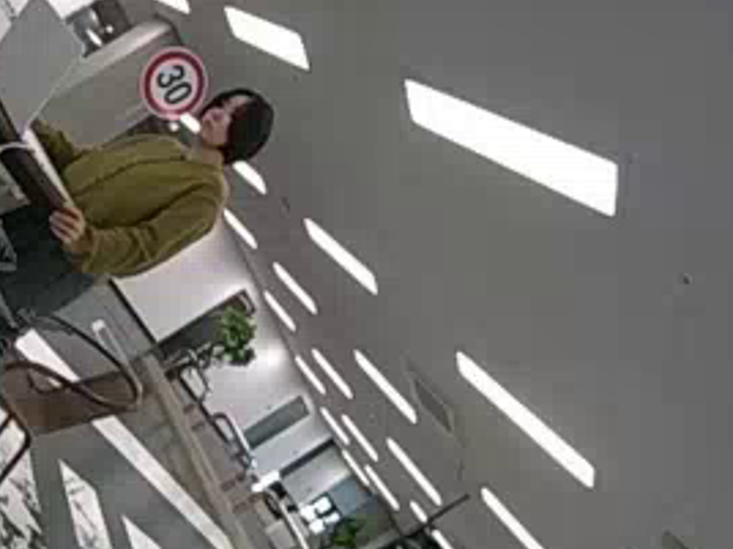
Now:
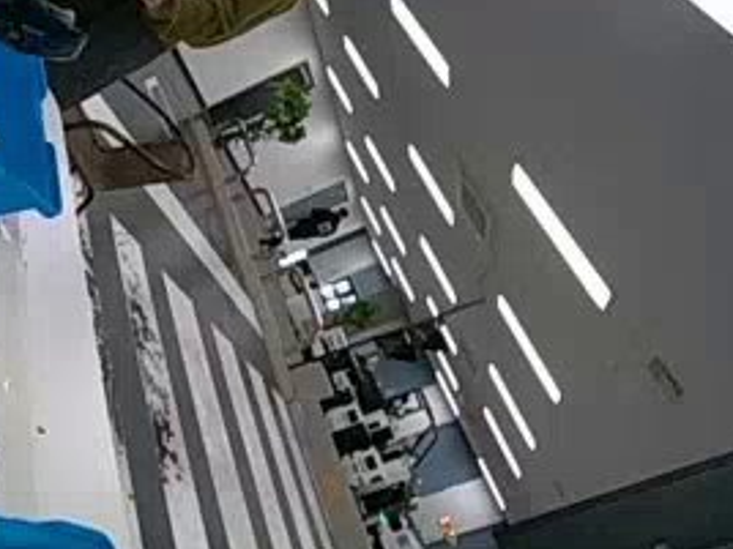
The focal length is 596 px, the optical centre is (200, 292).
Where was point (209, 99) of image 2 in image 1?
[158, 335]
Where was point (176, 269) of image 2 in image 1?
[138, 512]
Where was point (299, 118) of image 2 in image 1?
[246, 341]
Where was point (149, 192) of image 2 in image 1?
[99, 430]
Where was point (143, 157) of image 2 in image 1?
[82, 392]
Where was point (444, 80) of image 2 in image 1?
[371, 288]
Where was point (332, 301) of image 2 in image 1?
[315, 523]
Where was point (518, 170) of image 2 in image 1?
[462, 358]
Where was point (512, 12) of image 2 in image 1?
[415, 222]
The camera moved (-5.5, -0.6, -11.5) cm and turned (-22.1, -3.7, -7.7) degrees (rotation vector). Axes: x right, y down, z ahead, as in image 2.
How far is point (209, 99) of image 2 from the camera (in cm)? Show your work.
Match in image 1: (158, 335)
Lens distortion: small
Without the rotation = (158, 335) rotated by (22.1, 3.7, 7.7) degrees = (206, 96)
Disparity in x = 206 - 209 = -3 px, too small to triangulate
Depth ≈ 812.7 cm
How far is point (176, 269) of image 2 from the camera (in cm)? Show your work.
Match in image 1: (138, 512)
Lens distortion: small
Without the rotation = (138, 512) rotated by (22.1, 3.7, 7.7) degrees = (168, 266)
Disparity in x = 168 - 176 = -8 px, too small to triangulate
Depth ≈ 457.9 cm
